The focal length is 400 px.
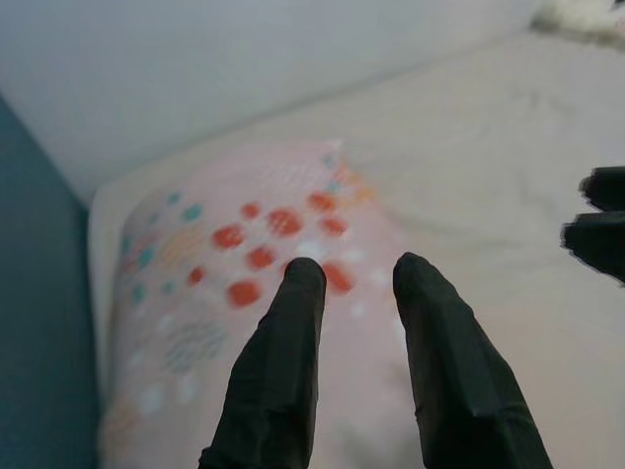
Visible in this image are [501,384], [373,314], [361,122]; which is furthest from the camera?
[361,122]

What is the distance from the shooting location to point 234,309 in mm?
341

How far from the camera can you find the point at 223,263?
0.38m

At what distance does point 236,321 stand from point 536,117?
0.71 meters

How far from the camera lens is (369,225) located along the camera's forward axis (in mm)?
424

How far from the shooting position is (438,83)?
889 mm

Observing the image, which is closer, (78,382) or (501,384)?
(501,384)

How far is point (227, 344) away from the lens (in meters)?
0.32

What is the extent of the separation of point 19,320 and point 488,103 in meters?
0.84

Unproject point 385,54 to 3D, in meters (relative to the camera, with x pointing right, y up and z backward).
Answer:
(0.168, 0.414, -0.922)

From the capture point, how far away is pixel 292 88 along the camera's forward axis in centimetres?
88.0

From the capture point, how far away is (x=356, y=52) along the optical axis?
0.89 meters

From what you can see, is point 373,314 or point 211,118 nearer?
point 373,314

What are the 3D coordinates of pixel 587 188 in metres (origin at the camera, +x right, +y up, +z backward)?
(0.113, 0.019, -0.164)

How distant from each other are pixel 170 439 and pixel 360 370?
5.68 inches

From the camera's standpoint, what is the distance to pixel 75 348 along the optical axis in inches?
19.55

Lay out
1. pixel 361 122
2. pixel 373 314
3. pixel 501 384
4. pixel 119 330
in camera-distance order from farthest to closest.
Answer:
pixel 361 122 > pixel 119 330 > pixel 373 314 > pixel 501 384

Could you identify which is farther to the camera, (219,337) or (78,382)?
(78,382)

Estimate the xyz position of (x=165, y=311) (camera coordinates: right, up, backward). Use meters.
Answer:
(-0.135, -0.071, -0.372)

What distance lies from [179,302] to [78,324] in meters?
0.26

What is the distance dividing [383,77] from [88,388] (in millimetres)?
841

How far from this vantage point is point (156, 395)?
315 mm

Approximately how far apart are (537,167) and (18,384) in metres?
0.73
